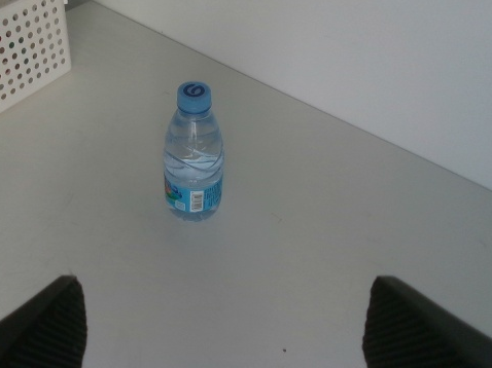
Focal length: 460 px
- If you resized a life-size image of the bottle at <194, 152> to match the actual dimensions of the blue cap at <194, 95>, would you be enlarging it?
= no
- Is the statement that the blue cap at <194, 95> outsizes the bottle at <194, 152> in real life untrue?
= yes
